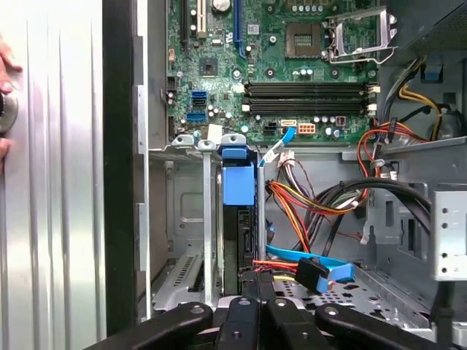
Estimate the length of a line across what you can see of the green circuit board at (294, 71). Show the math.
Physical span ≈ 24.4 cm
Edges: (168, 71), (376, 71)
Span in the image = 376 - 168 = 208 px
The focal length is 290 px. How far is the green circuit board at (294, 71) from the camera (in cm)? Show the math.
Depth = focal length * physical span / span in the image = 290 * 24.4 / 208 = 34.0 cm
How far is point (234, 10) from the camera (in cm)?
32.8
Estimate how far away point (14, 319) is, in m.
0.35
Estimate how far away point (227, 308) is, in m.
0.12
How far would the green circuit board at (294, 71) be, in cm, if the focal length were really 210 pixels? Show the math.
Depth = focal length * physical span / span in the image = 210 * 24.4 / 208 = 24.6 cm
